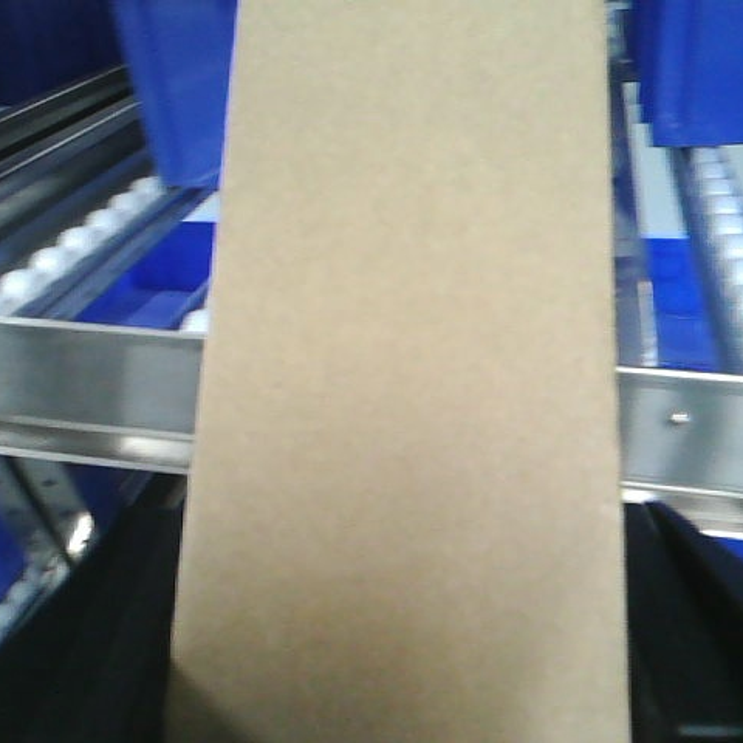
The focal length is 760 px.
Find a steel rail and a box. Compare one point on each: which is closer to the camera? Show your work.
Steel rail: at (25, 378), depth ≈ 48.7 cm
Box: at (406, 310), depth ≈ 9.5 cm
Compare the depths: 9.5 < 48.7
Answer: box
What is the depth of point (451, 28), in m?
0.105
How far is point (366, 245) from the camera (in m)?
0.097
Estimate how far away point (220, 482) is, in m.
0.092
